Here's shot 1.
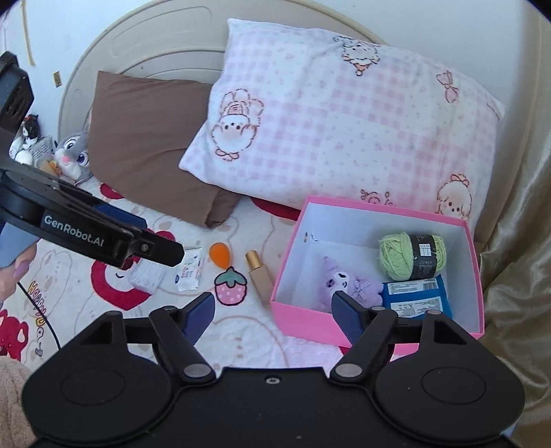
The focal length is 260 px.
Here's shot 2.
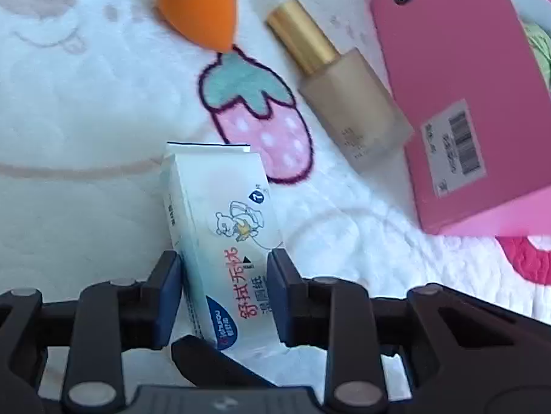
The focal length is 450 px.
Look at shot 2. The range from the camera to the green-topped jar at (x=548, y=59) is 33 centimeters.
